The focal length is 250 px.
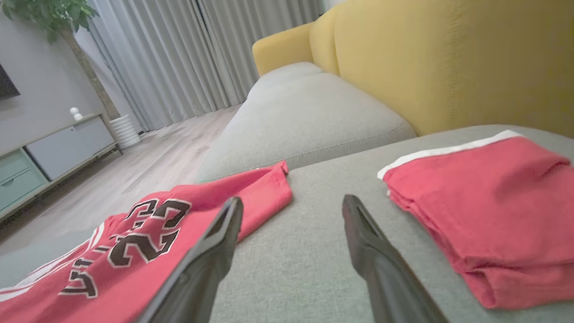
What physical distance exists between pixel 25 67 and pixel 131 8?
142.9 centimetres

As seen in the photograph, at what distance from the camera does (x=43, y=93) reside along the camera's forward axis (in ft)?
7.922

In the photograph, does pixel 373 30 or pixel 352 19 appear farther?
pixel 352 19

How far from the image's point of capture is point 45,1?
2.405m

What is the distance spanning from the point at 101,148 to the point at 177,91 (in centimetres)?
139.7

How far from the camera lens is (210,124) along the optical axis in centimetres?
290.1

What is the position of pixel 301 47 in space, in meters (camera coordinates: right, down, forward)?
(0.144, -1.121, 2.553)

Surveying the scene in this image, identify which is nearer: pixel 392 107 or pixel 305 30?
pixel 392 107

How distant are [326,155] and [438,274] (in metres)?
0.399

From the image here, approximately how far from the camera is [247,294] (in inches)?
7.78

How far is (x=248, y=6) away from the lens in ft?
10.488

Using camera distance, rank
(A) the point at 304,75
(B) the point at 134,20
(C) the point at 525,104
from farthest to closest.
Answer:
(B) the point at 134,20, (A) the point at 304,75, (C) the point at 525,104

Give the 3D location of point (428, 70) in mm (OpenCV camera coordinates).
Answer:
(286, -183, 512)

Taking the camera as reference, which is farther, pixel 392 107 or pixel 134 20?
pixel 134 20

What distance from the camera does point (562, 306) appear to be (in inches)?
5.24

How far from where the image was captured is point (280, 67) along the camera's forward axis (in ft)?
8.081

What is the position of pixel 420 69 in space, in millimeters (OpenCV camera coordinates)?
(282, -193, 536)

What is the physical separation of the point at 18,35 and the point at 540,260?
3710 mm

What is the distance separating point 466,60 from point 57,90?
3.475 m

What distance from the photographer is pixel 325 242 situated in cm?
22.9

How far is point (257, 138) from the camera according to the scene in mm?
666

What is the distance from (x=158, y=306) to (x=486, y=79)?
590 mm

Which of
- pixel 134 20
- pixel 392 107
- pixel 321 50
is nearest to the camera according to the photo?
pixel 392 107
